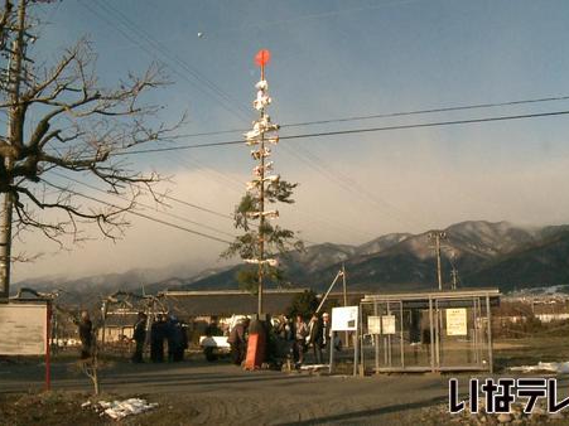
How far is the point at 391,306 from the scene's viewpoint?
2183 cm

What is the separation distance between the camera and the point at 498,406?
36.7ft

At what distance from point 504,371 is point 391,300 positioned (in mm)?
3563

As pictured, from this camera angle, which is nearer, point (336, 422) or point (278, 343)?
point (336, 422)

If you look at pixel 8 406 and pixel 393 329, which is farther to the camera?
pixel 393 329

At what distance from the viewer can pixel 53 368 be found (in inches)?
927

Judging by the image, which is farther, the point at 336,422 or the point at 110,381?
the point at 110,381

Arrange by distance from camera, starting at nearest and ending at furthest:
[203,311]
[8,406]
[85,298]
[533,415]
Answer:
[533,415] < [8,406] < [85,298] < [203,311]

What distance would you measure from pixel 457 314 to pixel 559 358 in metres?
7.14

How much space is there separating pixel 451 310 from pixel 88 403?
10893mm

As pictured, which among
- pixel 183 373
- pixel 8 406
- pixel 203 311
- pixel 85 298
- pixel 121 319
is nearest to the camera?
pixel 8 406

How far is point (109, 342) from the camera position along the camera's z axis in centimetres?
3946

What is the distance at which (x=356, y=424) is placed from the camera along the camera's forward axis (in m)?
11.5

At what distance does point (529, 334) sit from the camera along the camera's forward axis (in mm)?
50722

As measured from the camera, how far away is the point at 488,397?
1099cm

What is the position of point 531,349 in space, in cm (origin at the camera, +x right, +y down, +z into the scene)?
(1134, 628, 3370)

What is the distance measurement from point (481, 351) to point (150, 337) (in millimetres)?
11619

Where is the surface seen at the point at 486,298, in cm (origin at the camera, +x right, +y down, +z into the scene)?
(552, 233, 2008)

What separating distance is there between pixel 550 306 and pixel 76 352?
5269 centimetres

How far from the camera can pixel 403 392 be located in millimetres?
15468

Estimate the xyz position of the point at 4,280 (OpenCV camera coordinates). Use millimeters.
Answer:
(-9433, 2275, 24489)

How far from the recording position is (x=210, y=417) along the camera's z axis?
12365mm

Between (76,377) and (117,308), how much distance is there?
2514mm
